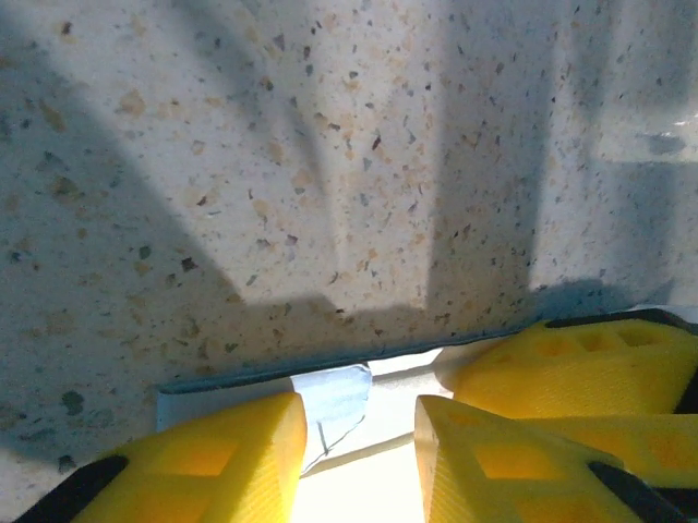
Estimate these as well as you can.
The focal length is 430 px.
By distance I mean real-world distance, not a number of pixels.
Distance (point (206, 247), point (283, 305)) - 2.0cm.
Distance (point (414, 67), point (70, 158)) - 6.8cm.
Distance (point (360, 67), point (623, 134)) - 10.9cm.
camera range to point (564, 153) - 12.8cm.
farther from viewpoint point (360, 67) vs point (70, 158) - Point (360, 67).
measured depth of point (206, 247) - 7.7cm.
